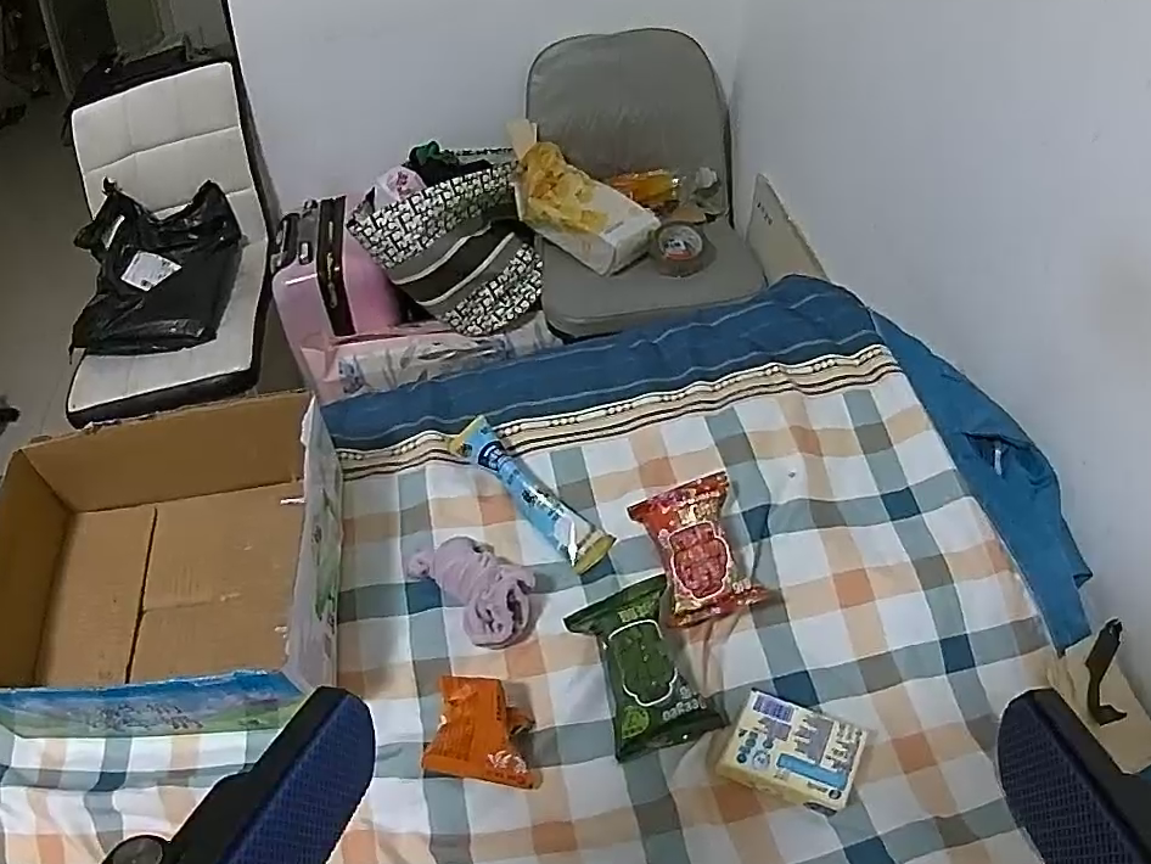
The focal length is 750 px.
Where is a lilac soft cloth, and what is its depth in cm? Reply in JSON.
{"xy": [492, 588], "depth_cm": 56.6}
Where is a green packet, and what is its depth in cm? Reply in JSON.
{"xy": [653, 703], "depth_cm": 51.9}
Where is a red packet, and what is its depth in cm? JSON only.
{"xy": [707, 583], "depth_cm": 57.9}
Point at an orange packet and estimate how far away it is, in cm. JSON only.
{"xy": [478, 730], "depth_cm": 48.0}
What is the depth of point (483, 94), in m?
1.31
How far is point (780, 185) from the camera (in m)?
1.28
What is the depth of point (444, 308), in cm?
130.1
